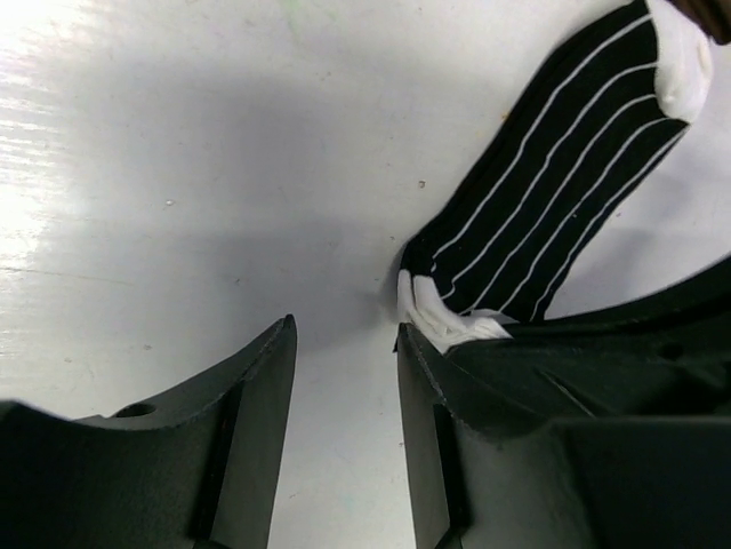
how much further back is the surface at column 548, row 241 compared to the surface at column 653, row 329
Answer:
Something like 0.032 m.
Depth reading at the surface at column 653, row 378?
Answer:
Around 0.154 m.
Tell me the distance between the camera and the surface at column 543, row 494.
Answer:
It's roughly 0.038 m from the lens.
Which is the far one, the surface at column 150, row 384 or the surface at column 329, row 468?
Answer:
My answer is the surface at column 329, row 468.
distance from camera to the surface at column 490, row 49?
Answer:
Roughly 0.158 m from the viewpoint.
